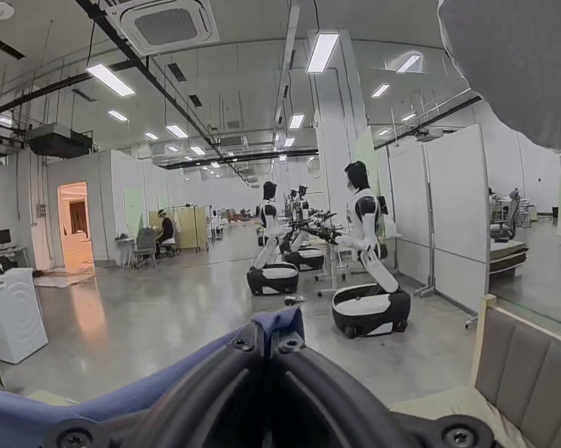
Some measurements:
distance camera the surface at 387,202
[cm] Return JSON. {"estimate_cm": 423.8}
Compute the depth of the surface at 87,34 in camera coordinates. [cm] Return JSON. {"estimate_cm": 363.0}
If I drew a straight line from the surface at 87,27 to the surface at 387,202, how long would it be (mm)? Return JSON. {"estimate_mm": 6378}
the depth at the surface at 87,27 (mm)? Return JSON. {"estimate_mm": 3454}
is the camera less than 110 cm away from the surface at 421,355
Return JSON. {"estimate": false}
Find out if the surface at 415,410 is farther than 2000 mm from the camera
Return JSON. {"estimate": false}
